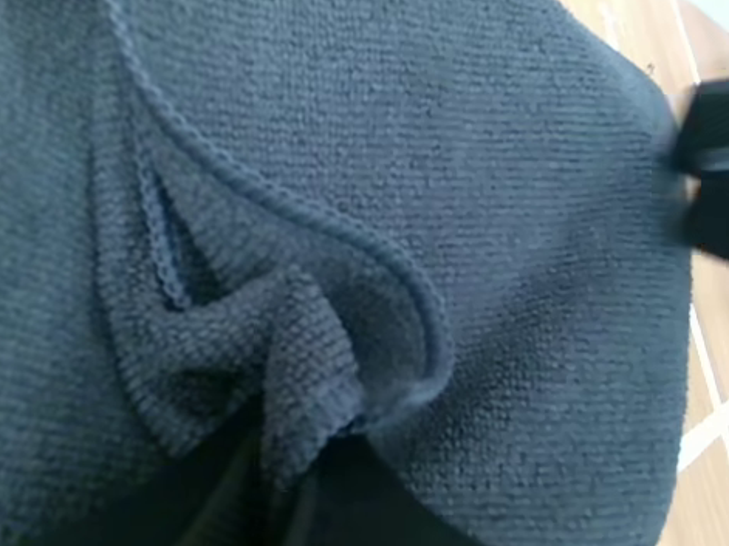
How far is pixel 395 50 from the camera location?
0.423 ft

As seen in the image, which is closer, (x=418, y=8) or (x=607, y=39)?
(x=418, y=8)

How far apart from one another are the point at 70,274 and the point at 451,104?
0.285ft

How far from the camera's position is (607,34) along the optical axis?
33.8 cm

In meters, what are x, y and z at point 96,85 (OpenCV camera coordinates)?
(-0.049, -0.034, 0.109)

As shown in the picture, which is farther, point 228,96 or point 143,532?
point 228,96

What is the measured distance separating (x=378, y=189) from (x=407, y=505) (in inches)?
2.82

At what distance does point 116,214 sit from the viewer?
0.11 meters

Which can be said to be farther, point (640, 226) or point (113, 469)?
point (640, 226)

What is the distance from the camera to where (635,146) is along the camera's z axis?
0.501 ft

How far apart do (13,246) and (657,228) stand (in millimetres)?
142

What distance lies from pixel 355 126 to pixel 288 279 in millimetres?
36

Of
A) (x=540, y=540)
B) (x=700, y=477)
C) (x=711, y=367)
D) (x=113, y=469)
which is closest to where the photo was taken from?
(x=113, y=469)

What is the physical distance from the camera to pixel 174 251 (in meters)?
0.11

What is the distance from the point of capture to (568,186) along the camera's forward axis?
149 millimetres

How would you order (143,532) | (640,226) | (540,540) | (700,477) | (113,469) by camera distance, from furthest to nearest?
(700,477), (640,226), (540,540), (113,469), (143,532)

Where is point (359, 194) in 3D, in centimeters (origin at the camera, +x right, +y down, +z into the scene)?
(-0.1, -1.7, 12.7)

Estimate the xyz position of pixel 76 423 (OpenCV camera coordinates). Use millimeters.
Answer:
(-50, 26, 103)

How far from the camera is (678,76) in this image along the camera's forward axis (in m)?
0.42

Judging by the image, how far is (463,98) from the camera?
137mm

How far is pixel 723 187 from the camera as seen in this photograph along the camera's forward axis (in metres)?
0.13

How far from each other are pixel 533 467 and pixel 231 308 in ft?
0.24

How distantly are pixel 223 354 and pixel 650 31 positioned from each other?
404 mm
